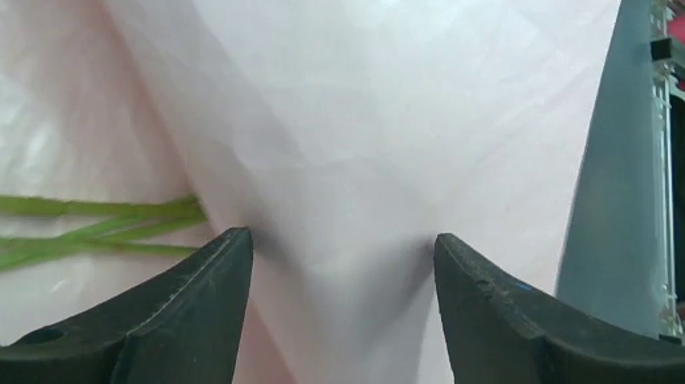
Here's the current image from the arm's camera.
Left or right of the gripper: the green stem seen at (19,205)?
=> left
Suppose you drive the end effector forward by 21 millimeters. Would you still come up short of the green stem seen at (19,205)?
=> yes
